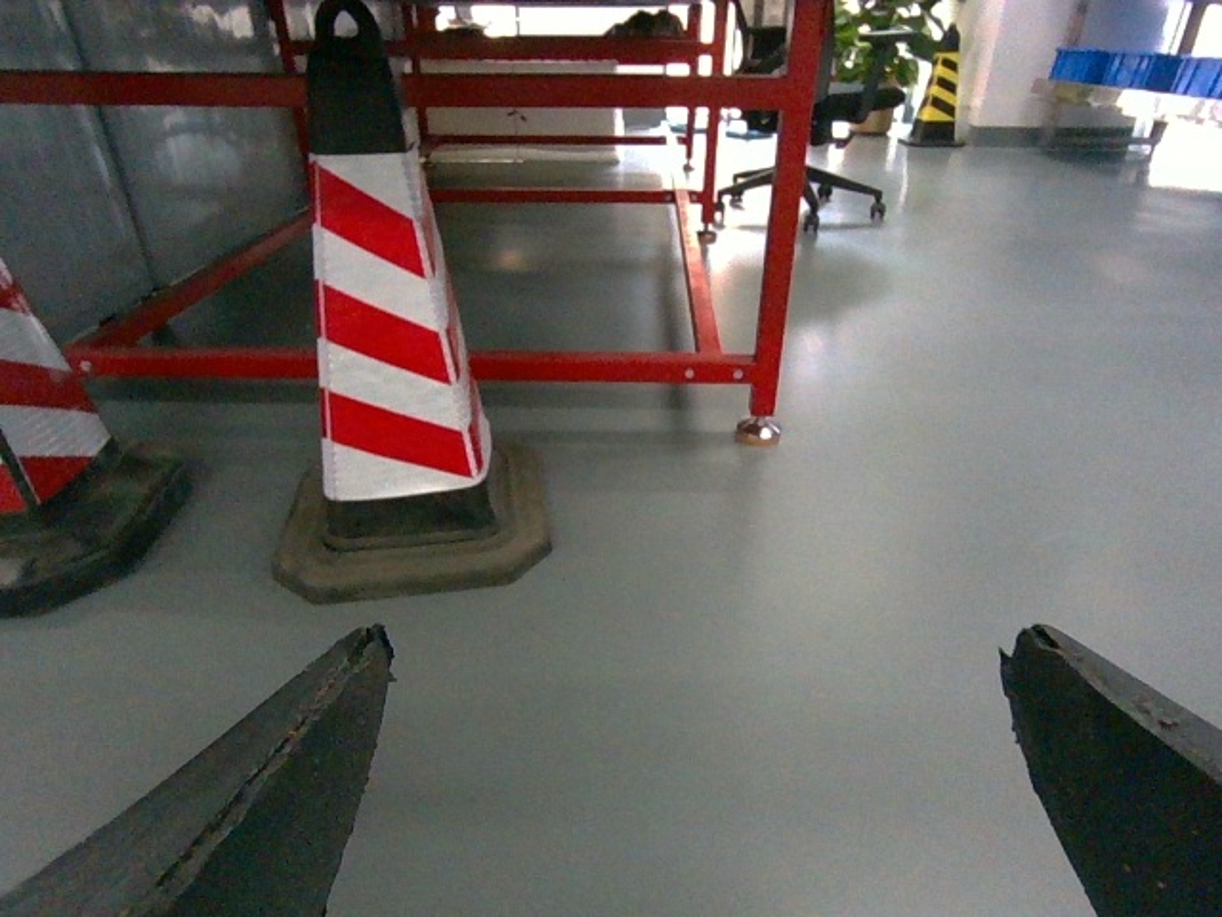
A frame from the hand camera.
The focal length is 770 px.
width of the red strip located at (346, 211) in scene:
0.05 m
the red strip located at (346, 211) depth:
0.86 m
